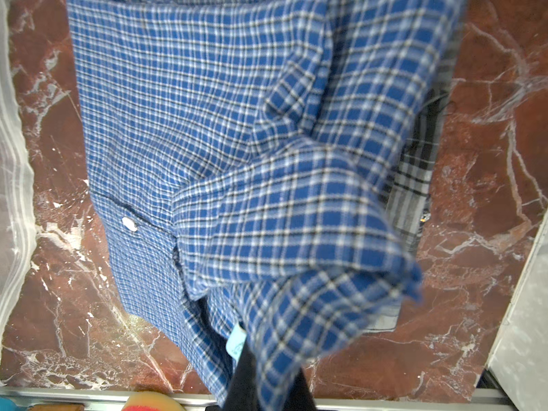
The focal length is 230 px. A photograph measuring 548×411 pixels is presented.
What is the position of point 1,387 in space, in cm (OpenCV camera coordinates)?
(-45.9, 28.6, 37.3)

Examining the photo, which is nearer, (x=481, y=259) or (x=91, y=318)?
(x=481, y=259)

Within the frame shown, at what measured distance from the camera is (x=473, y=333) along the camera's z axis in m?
0.261

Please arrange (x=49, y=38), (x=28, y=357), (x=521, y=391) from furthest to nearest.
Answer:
(x=28, y=357), (x=521, y=391), (x=49, y=38)

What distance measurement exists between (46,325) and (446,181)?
501 millimetres

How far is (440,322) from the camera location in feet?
0.846

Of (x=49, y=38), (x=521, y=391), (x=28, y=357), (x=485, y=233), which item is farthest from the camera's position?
(x=28, y=357)

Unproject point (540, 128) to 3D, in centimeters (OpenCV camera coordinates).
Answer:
(20.3, -5.5, 18.1)

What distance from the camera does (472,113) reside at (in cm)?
17.9

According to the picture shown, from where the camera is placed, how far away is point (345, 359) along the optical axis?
290mm

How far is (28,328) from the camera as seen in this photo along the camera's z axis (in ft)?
1.022

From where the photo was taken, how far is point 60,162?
0.704 ft

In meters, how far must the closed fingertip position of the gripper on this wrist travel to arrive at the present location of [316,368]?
0.256

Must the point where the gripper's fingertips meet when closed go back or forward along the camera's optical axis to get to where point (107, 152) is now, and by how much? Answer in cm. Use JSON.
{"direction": "forward", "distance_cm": 10.7}

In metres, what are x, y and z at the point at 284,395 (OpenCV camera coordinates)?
(0.003, 0.046, 0.060)

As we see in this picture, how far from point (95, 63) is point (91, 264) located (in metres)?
0.201

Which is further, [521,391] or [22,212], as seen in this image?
[521,391]

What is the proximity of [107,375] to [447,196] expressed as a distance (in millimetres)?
491

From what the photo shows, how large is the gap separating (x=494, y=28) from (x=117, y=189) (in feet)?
1.017

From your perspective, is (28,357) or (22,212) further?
(28,357)

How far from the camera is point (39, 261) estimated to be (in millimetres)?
264

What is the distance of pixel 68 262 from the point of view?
0.261m

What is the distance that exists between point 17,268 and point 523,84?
524 millimetres

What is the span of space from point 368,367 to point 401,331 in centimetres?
6.7

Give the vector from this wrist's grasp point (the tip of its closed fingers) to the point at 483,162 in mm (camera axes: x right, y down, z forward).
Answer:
(172, -83, 97)

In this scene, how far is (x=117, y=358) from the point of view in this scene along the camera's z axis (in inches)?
12.73

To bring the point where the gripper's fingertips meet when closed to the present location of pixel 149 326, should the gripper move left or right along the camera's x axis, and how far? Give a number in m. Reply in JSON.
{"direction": "left", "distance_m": 0.159}
